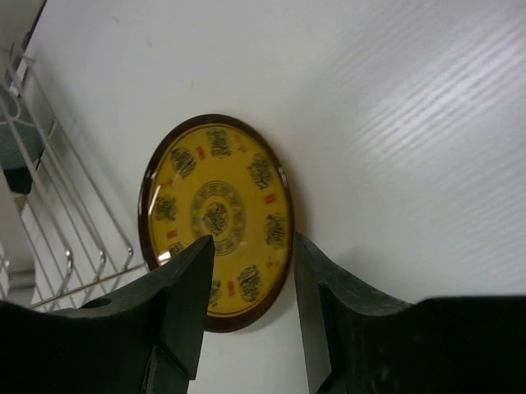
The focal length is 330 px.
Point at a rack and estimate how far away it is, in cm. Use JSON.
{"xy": [59, 264], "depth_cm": 38.7}
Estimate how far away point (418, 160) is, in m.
0.161
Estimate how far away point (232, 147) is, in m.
0.221
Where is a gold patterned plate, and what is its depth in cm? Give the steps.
Pixel: (214, 180)
Edges: (215, 115), (215, 331)
Size in the image = 331 − 115 = 216 px
Actual size ≈ 15.0 cm
Distance from the camera = focal length × actual size / size in the image = 330 × 15.0 / 216 = 22.9 cm
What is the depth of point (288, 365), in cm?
20.4
